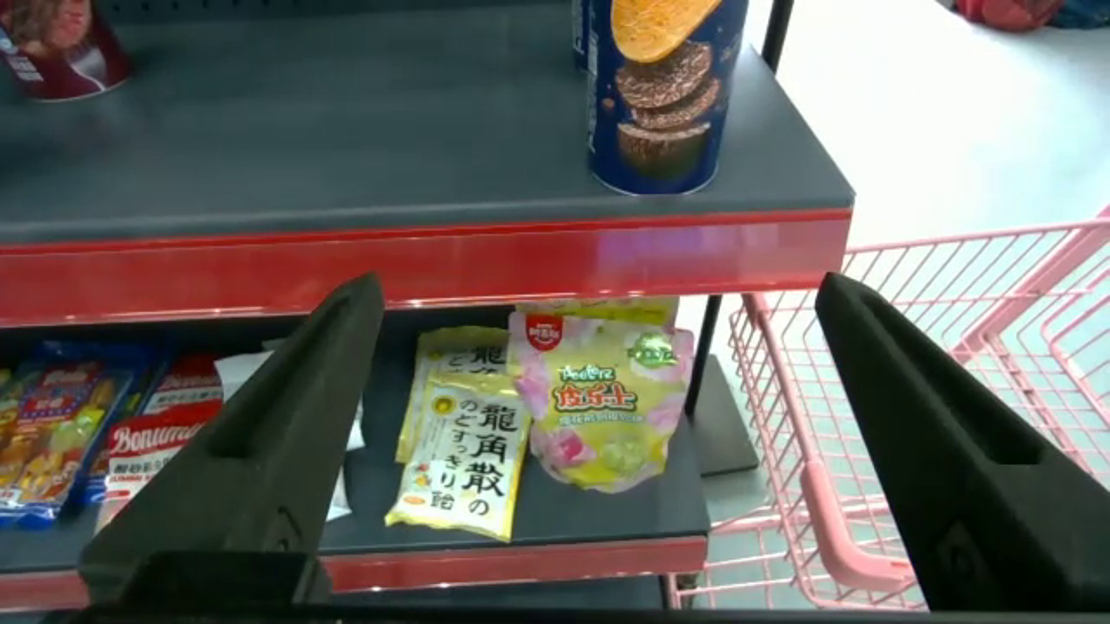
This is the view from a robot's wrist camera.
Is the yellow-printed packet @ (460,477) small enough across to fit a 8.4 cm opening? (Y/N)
N.

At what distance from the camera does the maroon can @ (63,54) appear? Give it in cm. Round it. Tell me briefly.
The distance between the lens and the maroon can @ (63,54) is 36 cm.

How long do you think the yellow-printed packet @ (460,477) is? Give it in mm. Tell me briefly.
Taking its longest dimension, the yellow-printed packet @ (460,477) measures about 179 mm.

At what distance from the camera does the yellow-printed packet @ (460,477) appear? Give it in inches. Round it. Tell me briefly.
The yellow-printed packet @ (460,477) lies at roughly 24 in from the camera.

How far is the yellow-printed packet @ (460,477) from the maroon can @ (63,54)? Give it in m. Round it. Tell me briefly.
The yellow-printed packet @ (460,477) and the maroon can @ (63,54) sit about 0.47 m from each other.

